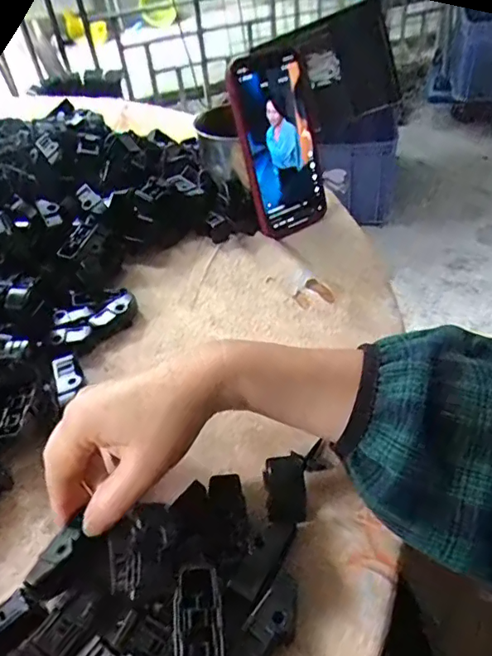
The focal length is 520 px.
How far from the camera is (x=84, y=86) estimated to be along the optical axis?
2.473 meters

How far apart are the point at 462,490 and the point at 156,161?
439 millimetres

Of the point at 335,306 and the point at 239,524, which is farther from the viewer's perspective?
the point at 335,306

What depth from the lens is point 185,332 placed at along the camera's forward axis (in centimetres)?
43.2

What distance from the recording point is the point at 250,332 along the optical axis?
1.393ft

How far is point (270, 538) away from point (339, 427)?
0.072 meters

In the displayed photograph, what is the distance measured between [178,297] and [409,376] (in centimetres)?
24.0

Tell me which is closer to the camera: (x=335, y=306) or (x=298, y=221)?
(x=335, y=306)

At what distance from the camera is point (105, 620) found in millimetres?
262

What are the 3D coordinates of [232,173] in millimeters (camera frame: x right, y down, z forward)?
(-14, -156, 527)

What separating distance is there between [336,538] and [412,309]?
1.453 metres

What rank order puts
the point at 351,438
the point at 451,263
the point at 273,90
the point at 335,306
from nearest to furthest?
the point at 351,438, the point at 335,306, the point at 273,90, the point at 451,263

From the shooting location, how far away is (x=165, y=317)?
0.447 metres

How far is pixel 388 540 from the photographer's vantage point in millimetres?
292

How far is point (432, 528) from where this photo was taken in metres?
0.281

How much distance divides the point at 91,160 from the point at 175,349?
238mm

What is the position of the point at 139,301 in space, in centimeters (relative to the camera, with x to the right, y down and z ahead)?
(-9.4, -2.3, 46.1)

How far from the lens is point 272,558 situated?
281 mm

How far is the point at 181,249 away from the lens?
519 mm

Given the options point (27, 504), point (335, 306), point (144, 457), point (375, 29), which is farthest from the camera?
point (375, 29)

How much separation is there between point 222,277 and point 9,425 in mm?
224

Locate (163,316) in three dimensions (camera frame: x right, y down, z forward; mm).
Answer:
(-71, -10, 448)

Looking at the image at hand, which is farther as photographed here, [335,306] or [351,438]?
[335,306]
